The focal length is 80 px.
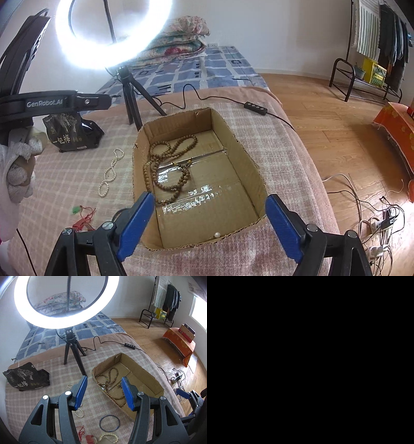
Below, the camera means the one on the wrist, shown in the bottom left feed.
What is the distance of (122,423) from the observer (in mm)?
205

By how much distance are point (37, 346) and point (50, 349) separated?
181mm

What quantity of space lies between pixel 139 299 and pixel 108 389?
6.781 ft

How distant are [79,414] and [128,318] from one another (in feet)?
6.69

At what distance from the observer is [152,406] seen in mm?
61

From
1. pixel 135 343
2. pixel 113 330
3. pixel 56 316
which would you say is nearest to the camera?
pixel 56 316

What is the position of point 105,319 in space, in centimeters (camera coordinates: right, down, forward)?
(1.3, -40.9, 79.1)

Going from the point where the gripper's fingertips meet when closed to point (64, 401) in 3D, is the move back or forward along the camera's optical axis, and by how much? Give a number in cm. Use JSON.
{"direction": "back", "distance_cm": 6.9}

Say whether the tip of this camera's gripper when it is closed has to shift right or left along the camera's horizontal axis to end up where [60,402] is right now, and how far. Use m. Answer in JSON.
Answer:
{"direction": "left", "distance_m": 0.041}

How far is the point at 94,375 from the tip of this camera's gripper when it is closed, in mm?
189

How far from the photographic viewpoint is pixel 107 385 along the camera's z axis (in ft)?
0.96

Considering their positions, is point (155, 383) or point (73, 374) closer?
point (155, 383)

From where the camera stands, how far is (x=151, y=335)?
4.258ft

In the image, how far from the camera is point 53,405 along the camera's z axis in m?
0.06

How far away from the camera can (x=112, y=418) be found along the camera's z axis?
0.22m

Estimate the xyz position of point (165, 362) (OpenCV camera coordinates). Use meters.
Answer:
(0.861, 0.069, 0.864)

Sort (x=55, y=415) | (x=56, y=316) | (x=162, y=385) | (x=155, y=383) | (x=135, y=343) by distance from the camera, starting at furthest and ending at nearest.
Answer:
(x=135, y=343), (x=162, y=385), (x=155, y=383), (x=55, y=415), (x=56, y=316)

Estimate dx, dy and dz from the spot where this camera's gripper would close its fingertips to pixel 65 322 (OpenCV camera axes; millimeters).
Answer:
(-97, -125, 43)

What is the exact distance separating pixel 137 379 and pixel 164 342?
4.776 feet

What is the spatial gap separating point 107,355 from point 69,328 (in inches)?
9.58

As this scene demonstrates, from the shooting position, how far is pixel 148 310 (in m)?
1.31

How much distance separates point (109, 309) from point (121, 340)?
4.236 ft

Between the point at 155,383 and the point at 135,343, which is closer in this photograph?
the point at 155,383

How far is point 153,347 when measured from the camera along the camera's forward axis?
1.05m

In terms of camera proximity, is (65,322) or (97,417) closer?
(65,322)

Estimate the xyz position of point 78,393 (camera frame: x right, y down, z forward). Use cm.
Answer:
(-2.8, 4.0, 7.9)

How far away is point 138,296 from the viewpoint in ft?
4.36
